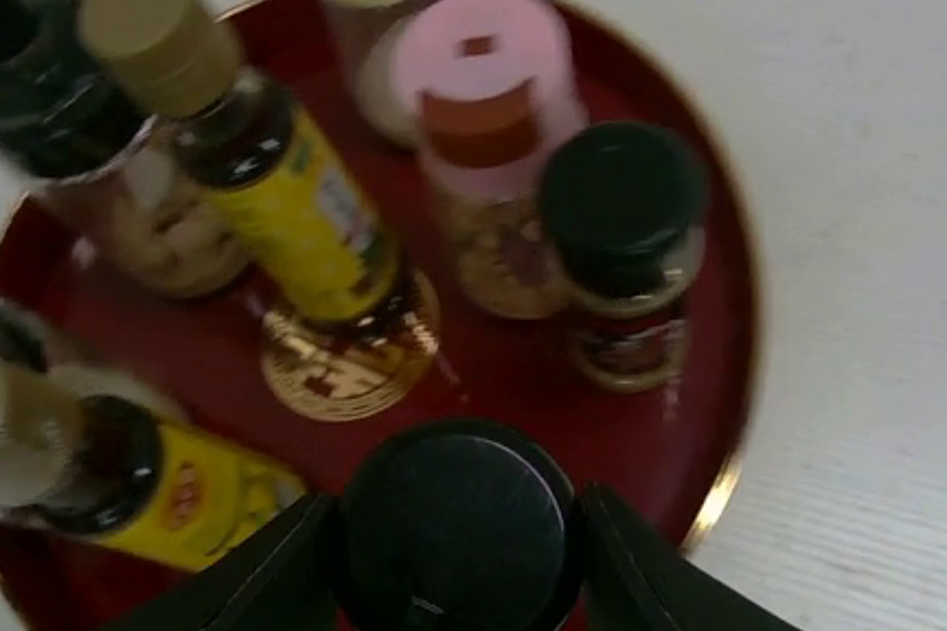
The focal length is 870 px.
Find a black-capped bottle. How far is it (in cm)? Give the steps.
Position in the image: (452, 561)
Opposite edges: (336, 551), (579, 551)
Size in pixels = 579 - 336 = 243 px
True size ≈ 3.8 cm
Distance = focal length · true size / size in pixels = 870 · 3.8 / 243 = 13.6 cm
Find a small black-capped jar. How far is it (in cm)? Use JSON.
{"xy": [623, 226], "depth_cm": 20.6}
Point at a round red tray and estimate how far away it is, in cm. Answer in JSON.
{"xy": [634, 84], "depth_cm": 32.7}
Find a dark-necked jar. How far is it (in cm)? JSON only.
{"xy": [14, 51], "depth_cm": 24.2}
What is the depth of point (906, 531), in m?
0.274
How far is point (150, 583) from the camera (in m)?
0.315
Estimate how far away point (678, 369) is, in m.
0.297
